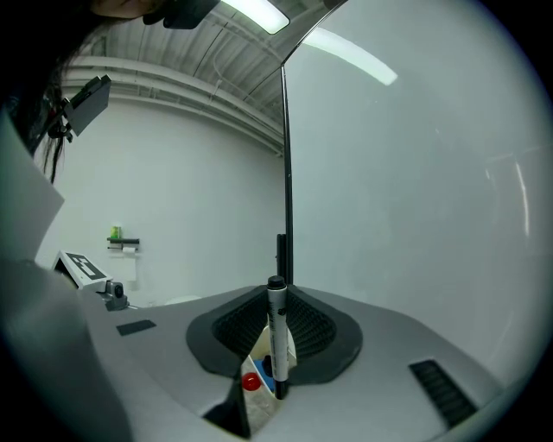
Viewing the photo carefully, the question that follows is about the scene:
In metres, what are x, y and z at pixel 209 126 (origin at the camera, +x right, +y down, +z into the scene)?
(-0.826, -1.159, 1.289)

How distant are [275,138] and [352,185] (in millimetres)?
1952

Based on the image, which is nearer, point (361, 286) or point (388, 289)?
point (388, 289)

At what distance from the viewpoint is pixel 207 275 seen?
48.07 inches

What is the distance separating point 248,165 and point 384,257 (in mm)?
1848

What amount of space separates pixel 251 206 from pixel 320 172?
1.56 meters

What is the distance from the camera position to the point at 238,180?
1580mm

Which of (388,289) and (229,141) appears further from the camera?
(229,141)

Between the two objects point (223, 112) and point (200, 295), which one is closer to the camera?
point (200, 295)

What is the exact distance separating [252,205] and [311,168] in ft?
5.09

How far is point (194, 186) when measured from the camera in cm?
118.9

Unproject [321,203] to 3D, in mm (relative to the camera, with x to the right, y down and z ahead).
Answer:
(69, -27, 194)

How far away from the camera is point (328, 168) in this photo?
18.0 cm

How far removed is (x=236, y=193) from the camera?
154.6 cm

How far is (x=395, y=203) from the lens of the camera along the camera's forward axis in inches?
4.09

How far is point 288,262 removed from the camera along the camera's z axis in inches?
9.71

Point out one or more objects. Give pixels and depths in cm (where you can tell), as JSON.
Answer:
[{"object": "marker", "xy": [277, 328], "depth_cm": 9.5}, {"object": "red cap", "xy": [250, 382]}, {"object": "white board", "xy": [416, 172]}, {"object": "white holder", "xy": [253, 404]}]

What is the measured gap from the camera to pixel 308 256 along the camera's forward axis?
8.61 inches
